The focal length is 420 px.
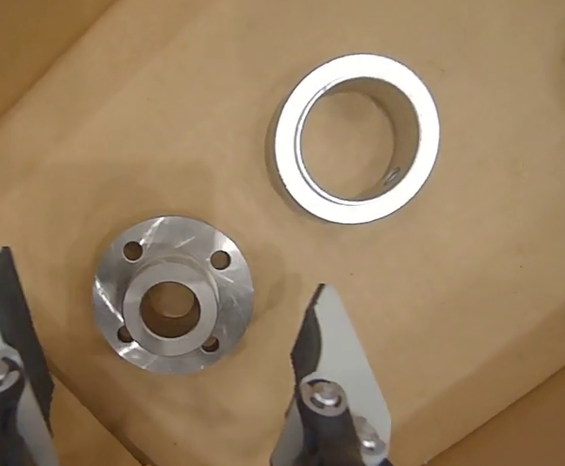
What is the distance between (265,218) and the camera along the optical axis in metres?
0.15

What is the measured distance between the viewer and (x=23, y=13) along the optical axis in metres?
0.11

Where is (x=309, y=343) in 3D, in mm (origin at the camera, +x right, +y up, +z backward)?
(7, -27, -106)

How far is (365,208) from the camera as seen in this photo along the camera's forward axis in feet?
0.46

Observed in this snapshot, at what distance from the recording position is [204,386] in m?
0.15

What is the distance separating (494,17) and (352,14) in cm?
4.6

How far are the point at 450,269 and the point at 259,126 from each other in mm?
83

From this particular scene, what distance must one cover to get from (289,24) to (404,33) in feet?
0.12

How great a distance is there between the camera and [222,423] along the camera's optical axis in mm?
151

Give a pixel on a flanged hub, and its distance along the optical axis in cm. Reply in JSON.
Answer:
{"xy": [173, 311], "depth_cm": 14.4}

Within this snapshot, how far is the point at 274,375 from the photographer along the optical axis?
0.15 metres

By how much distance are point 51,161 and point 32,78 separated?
2.7 cm

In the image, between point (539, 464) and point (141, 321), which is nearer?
point (141, 321)

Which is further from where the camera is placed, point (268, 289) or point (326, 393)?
point (268, 289)

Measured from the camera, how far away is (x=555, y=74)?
6.47 inches

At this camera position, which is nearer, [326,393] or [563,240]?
[326,393]

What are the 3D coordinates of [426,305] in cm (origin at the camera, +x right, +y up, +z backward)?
(5.0, -2.6, -16.3)

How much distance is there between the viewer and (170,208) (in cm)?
14.2
